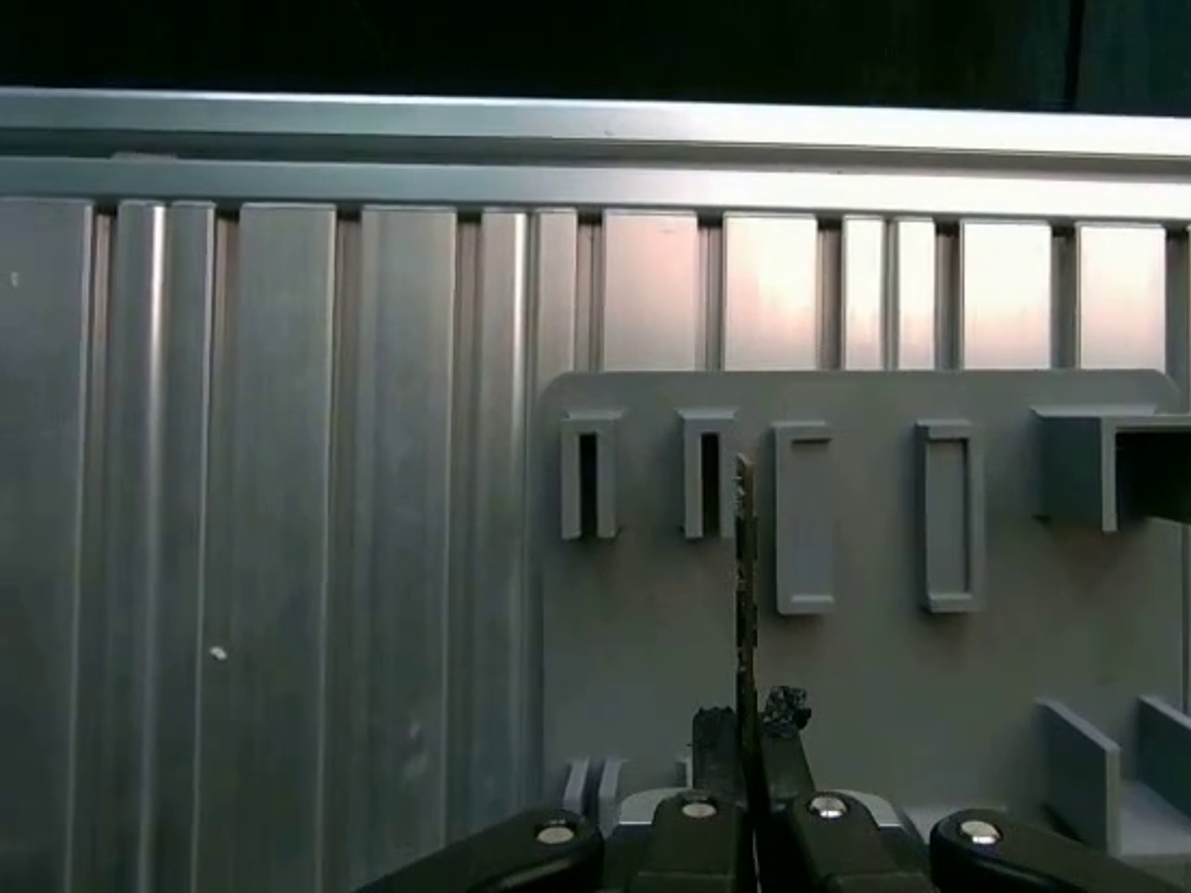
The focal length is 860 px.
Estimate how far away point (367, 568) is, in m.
0.275
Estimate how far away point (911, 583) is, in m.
0.273
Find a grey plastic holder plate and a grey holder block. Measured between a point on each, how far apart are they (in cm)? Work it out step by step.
Grey plastic holder plate: pixel (928, 607), depth ~ 26.4 cm
Grey holder block: pixel (1168, 449), depth ~ 26.0 cm
Gap in the image plane ~ 8.7 cm
Depth gap = 26.4 - 26.0 = 0.4 cm
Straight-line distance = sqrt(gap in the image plane**2 + depth gap**2) = sqrt(8.7**2 + 0.4**2) = 8.7 cm
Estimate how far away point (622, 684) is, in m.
0.272
